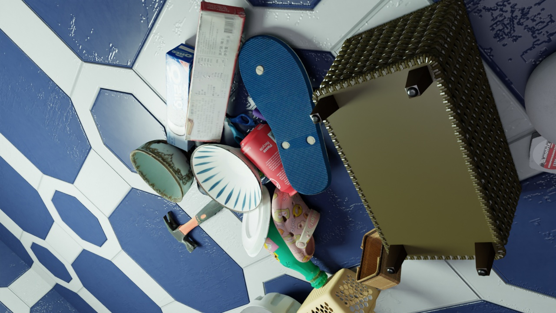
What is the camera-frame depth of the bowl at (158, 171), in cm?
93.1
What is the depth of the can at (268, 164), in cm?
77.8
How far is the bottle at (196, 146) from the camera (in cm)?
90.4
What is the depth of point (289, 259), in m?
0.90
